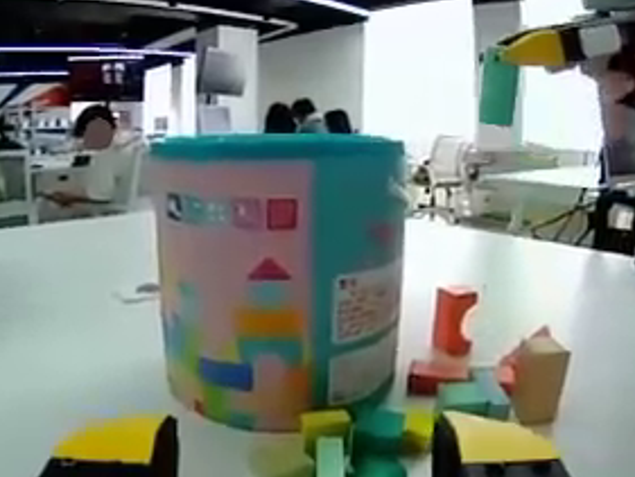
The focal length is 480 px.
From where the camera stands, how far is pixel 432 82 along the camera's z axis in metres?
5.298

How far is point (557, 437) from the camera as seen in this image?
0.298 metres

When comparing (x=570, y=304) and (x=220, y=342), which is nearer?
(x=220, y=342)

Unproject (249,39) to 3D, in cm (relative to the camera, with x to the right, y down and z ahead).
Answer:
(-89.8, -267.7, 600.2)

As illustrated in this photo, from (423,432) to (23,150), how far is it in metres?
2.738

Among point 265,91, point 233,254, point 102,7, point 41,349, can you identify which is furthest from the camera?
point 265,91

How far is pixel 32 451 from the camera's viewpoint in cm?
26.3

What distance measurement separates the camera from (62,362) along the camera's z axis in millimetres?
391

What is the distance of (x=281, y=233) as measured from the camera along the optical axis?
0.288m

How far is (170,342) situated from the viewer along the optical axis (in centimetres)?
35.1

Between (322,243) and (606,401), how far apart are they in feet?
0.930

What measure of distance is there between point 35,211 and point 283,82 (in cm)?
468.7

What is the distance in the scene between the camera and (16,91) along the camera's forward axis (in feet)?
18.110

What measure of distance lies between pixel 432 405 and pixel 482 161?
4.637 metres

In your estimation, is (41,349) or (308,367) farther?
(41,349)

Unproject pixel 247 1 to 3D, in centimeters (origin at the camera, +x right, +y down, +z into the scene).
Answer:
(-87.8, -304.7, 555.9)

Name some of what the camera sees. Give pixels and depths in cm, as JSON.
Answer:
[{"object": "tan house-shaped block", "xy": [534, 374], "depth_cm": 31.9}, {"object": "green cylinder", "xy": [500, 87], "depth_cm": 32.0}, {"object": "orange block", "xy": [450, 317], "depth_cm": 44.2}, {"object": "toy bucket", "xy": [274, 274], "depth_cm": 29.4}]

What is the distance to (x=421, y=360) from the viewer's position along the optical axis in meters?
0.435
